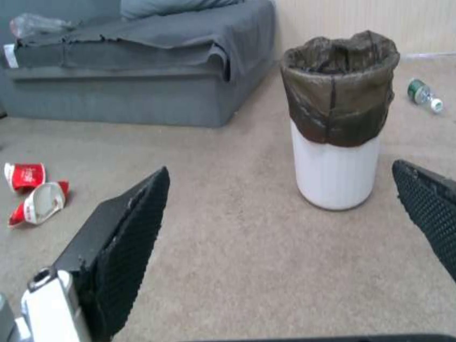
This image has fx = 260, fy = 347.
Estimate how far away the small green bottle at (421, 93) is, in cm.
89.4
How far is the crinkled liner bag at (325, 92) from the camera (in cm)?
52.5
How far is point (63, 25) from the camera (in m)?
1.41
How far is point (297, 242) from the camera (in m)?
0.55
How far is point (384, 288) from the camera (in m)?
0.45
